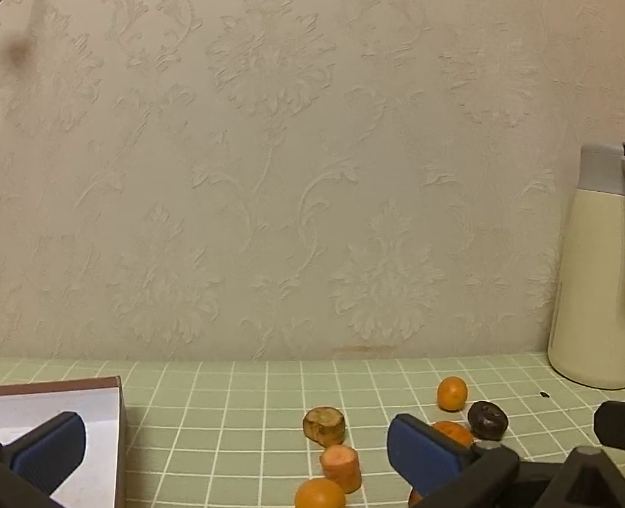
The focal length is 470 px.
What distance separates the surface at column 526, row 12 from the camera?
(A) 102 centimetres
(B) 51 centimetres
(B)
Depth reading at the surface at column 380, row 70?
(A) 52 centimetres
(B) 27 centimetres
(A)
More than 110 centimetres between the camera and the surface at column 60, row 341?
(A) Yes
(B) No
(B)
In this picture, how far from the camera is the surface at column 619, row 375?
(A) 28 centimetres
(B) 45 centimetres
(B)
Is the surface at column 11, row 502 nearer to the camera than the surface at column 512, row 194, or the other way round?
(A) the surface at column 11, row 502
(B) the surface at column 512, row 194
(A)
